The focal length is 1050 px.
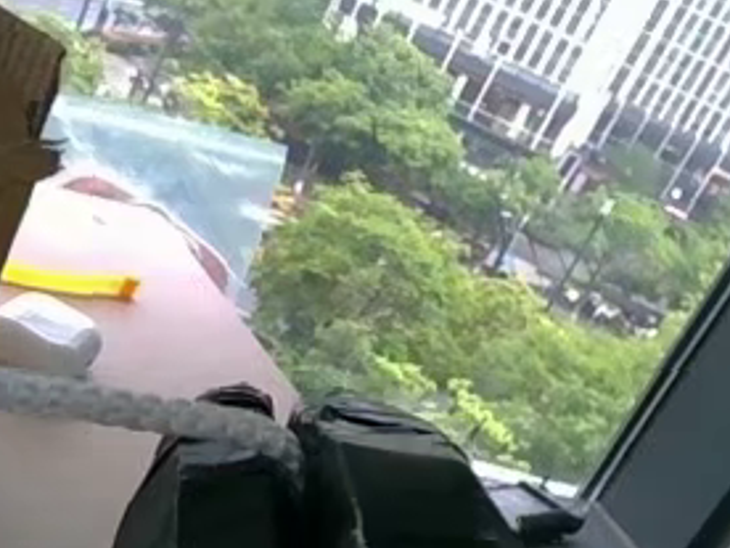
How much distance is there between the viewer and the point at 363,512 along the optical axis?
70 mm

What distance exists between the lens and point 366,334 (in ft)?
3.948

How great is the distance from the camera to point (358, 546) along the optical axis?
67 millimetres

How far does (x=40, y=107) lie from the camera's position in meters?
0.338

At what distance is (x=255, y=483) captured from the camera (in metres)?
0.074

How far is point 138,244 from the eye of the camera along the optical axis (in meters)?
0.680

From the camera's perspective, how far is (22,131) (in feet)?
1.101

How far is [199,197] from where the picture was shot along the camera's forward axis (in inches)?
37.79
